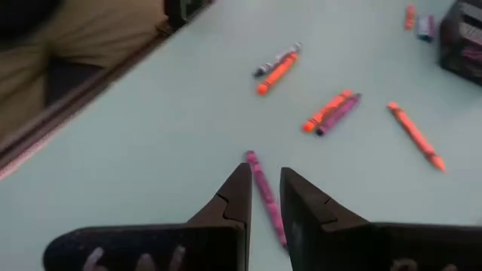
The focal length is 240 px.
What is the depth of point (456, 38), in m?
0.345
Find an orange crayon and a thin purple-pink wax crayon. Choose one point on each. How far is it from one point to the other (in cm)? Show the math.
Orange crayon: pixel (419, 139), depth ≈ 26.8 cm
Thin purple-pink wax crayon: pixel (340, 112), depth ≈ 26.3 cm
Gap in the image plane ≈ 9.4 cm
Depth gap = 26.8 - 26.3 = 0.5 cm
Distance = √(gap in the image plane² + depth gap²) = √(9.4² + 0.5²) = 9.4 cm
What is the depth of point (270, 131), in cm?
22.9
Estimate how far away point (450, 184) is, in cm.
24.7
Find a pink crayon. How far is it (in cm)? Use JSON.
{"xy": [261, 177], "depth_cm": 19.6}
